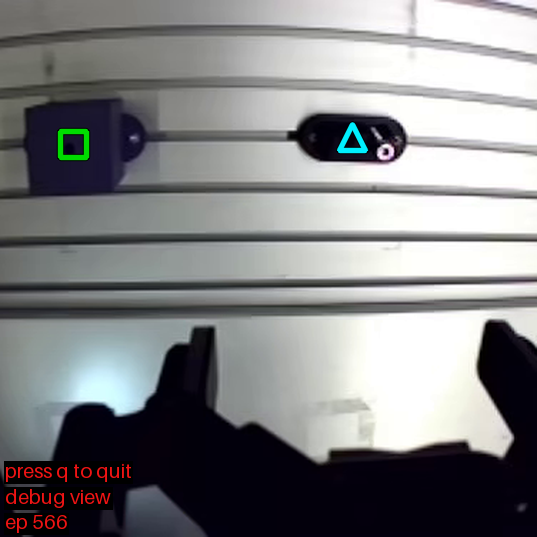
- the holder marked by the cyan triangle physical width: 45 mm
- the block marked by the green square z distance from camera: 427 mm
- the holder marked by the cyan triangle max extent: 114 mm
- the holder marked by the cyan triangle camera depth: 500 mm
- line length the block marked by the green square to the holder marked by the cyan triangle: 253 mm
